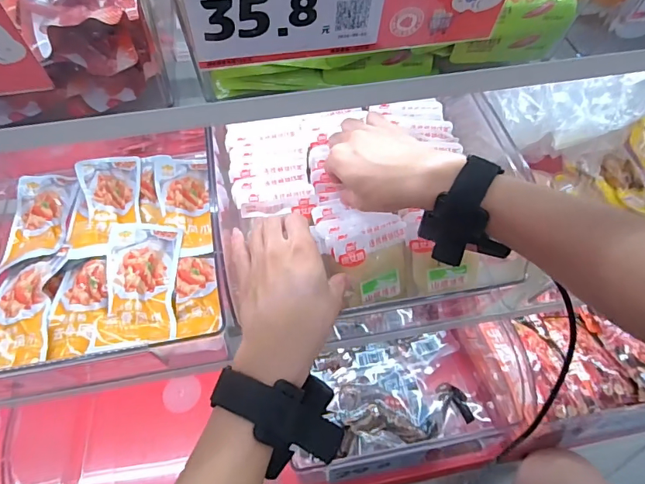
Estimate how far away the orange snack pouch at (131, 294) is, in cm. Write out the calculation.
Endpoints: (140, 223), (131, 347)
Physical span ≈ 11.8 cm
Apparent span = √((140 − 131)² + (347 − 223)²) = 124 px
Focal length ≈ 440 px
Distance from the camera = focal length × physical span ÷ apparent span = 440 × 11.8 ÷ 124 = 41.9 cm
